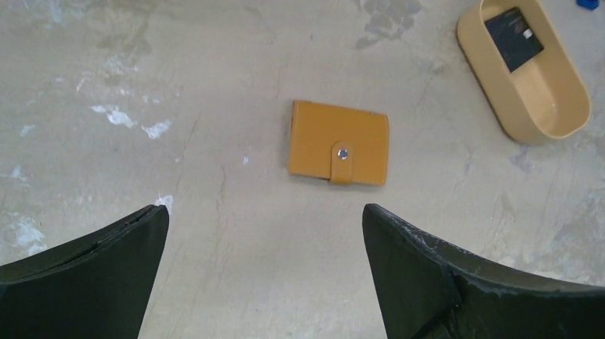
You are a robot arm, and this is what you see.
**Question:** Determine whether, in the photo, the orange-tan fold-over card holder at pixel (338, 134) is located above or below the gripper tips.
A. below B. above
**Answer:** B. above

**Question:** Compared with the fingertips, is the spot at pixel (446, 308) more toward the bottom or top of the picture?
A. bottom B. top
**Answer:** A. bottom

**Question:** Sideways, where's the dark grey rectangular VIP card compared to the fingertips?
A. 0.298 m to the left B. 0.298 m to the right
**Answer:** B. 0.298 m to the right

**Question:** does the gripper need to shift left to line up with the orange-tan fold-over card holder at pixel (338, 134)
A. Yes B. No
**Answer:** B. No

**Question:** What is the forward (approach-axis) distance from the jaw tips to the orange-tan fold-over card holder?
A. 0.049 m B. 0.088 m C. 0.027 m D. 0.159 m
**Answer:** D. 0.159 m

